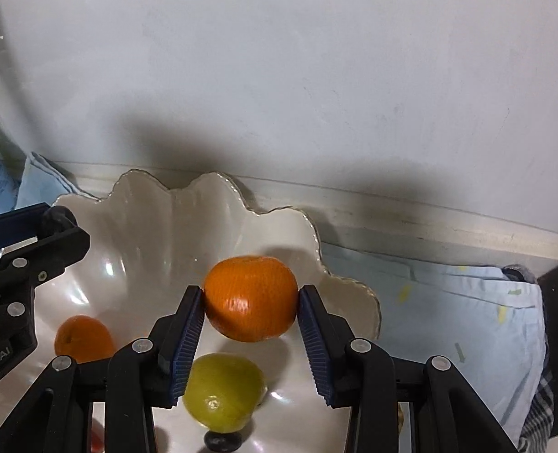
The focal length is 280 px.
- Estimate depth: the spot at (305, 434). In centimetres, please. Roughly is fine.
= 13
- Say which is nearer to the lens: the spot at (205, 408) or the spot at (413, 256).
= spot at (205, 408)
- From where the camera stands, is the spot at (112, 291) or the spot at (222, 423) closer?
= spot at (222, 423)
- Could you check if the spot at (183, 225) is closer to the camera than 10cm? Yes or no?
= No
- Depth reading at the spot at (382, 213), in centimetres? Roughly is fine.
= 19
